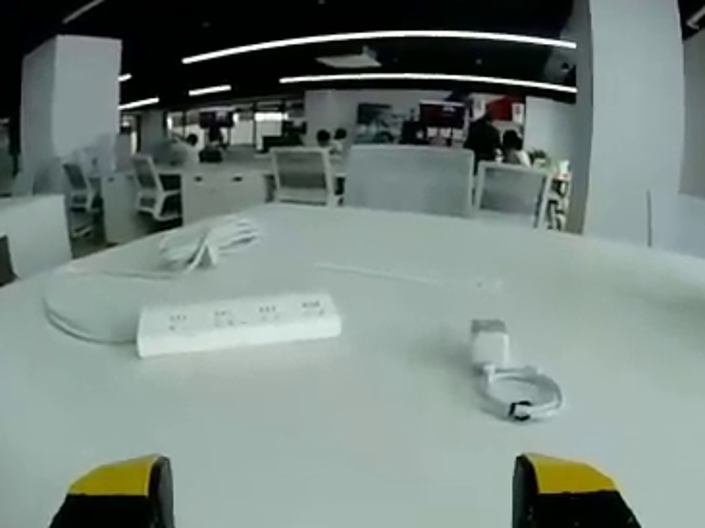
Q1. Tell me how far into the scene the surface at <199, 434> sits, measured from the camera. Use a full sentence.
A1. The range from the camera to the surface at <199, 434> is 9.9 inches.

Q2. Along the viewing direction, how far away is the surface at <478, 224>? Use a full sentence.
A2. The camera sees the surface at <478, 224> at a depth of 40.2 inches.

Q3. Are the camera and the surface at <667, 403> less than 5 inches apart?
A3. Nope.

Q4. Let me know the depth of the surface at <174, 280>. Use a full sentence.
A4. The z-distance from the camera to the surface at <174, 280> is 22.2 inches.

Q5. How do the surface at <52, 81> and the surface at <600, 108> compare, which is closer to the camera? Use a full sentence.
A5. From the camera's viewpoint, the closer of the surface at <52, 81> and the surface at <600, 108> is the surface at <600, 108>.

